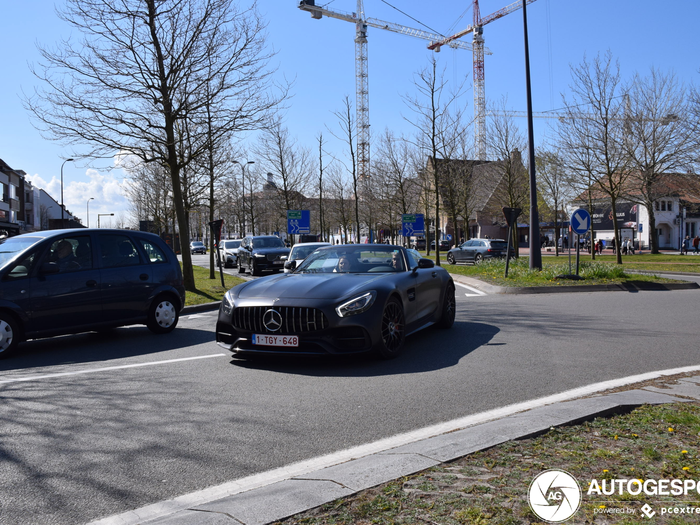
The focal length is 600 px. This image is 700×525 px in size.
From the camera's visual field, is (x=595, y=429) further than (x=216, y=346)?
No

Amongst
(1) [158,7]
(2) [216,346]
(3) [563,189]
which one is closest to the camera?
(2) [216,346]

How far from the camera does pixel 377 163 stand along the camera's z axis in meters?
43.4

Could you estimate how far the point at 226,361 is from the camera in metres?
7.05

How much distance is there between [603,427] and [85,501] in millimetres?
3250

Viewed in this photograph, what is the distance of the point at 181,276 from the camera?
10017mm

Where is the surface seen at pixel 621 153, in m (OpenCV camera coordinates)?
(14.77, -5.92, 33.12)

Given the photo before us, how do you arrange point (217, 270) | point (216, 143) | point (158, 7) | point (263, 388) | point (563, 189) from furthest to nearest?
point (563, 189)
point (217, 270)
point (216, 143)
point (158, 7)
point (263, 388)

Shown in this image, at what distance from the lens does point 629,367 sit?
6.66 m

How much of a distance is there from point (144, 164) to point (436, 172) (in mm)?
15263

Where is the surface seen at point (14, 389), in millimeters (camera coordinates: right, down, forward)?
(-3212, 1217, 5669)

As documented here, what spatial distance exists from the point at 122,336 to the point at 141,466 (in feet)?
19.8

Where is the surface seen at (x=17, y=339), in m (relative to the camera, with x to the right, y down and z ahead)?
(-4.19, 0.97, 7.45)

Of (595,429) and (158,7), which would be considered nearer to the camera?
(595,429)

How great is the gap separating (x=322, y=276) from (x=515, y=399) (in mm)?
2944

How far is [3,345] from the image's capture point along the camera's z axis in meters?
7.30

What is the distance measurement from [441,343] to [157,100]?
1069 cm

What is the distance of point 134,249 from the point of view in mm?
9167

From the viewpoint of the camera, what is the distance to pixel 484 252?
110 feet

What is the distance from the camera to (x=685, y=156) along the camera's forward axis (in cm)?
3186

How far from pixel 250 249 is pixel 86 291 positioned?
63.3 feet

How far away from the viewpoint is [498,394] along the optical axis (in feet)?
17.9

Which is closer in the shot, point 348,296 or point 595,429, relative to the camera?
point 595,429
